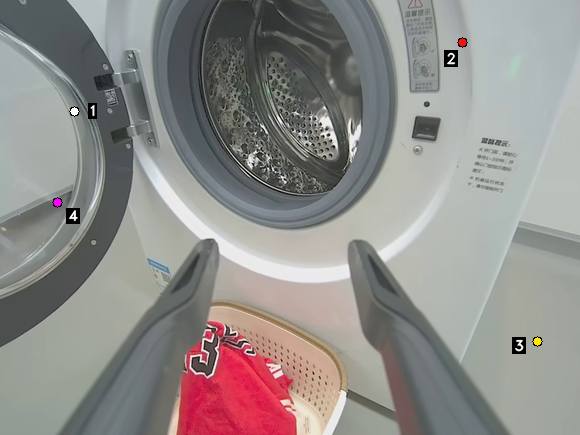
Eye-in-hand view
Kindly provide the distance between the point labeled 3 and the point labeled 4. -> 82.5 cm.
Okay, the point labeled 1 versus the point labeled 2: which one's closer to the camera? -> The point labeled 2.
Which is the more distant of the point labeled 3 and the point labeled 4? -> The point labeled 3.
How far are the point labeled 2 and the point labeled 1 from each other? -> 40.6 cm.
